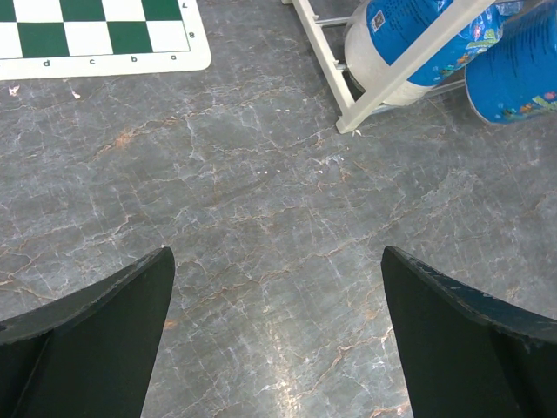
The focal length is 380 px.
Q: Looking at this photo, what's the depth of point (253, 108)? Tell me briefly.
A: The depth of point (253, 108) is 39.1 cm.
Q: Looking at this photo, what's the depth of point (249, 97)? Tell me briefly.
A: The depth of point (249, 97) is 39.3 cm.
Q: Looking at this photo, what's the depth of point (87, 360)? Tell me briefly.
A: The depth of point (87, 360) is 8.1 cm.
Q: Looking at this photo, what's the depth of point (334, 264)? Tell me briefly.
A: The depth of point (334, 264) is 37.3 cm.
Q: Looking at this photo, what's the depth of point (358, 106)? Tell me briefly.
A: The depth of point (358, 106) is 37.7 cm.
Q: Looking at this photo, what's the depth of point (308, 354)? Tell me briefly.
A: The depth of point (308, 354) is 34.0 cm.
